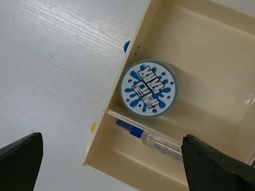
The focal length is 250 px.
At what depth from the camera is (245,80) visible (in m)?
0.312

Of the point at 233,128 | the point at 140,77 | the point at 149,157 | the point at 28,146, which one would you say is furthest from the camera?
the point at 149,157

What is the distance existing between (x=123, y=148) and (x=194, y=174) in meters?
0.235

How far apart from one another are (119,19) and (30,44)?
135 millimetres

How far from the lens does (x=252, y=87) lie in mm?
312

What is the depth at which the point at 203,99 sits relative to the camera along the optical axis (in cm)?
32.4

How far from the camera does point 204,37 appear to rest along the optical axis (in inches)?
12.38

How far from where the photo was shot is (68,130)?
1.195 ft

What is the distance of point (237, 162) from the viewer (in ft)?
0.323

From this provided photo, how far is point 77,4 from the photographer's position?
33.8 centimetres

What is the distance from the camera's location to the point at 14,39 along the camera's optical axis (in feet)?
1.180

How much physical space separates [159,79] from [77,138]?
0.558 ft

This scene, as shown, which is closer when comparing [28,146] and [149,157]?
[28,146]

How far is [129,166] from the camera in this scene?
329 mm

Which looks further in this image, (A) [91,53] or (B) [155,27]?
(A) [91,53]

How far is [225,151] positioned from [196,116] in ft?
0.193

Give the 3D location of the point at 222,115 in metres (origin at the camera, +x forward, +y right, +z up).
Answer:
(0.322, 0.123, -0.026)

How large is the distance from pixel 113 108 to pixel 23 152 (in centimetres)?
16.9

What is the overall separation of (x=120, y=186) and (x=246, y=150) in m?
0.186

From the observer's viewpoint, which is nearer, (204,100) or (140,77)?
(140,77)

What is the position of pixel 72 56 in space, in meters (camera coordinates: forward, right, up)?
(0.349, -0.079, 0.054)

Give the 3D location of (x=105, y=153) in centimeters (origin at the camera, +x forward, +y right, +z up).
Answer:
(33.6, -3.0, -8.1)

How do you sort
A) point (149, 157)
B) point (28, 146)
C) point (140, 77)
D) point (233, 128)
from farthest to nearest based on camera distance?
point (149, 157)
point (233, 128)
point (140, 77)
point (28, 146)
